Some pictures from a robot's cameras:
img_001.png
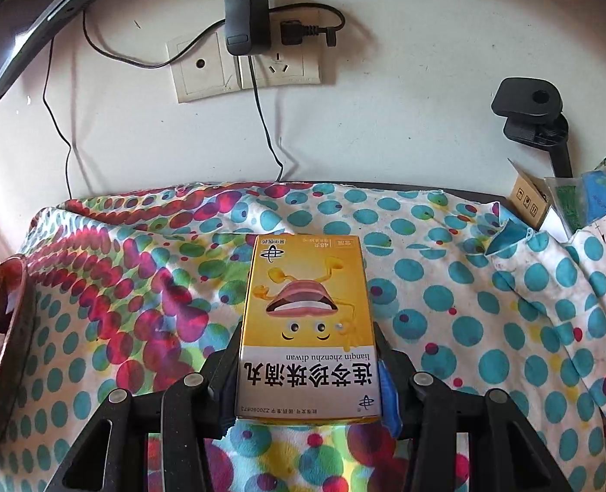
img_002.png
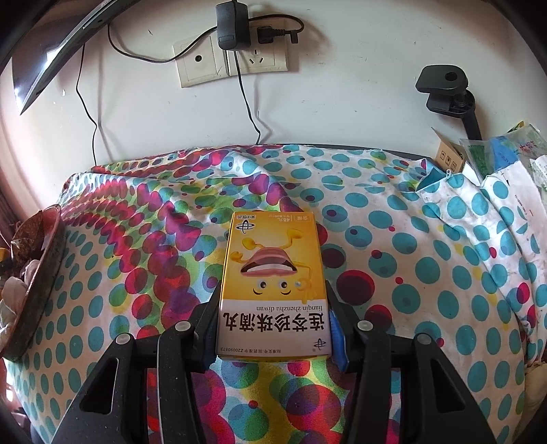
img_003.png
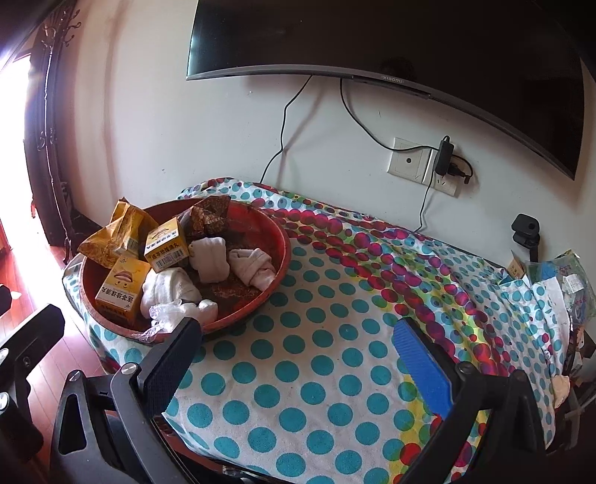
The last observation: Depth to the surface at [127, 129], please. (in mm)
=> Depth: 676mm.
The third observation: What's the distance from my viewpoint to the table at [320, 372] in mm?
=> About 210mm.
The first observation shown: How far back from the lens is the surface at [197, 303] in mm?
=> Maybe 191mm.
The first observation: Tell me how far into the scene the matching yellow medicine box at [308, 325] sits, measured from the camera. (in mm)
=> That's 97mm.
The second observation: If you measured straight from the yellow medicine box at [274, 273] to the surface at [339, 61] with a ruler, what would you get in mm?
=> I'd say 287mm.
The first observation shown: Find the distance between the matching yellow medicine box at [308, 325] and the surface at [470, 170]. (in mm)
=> About 294mm.
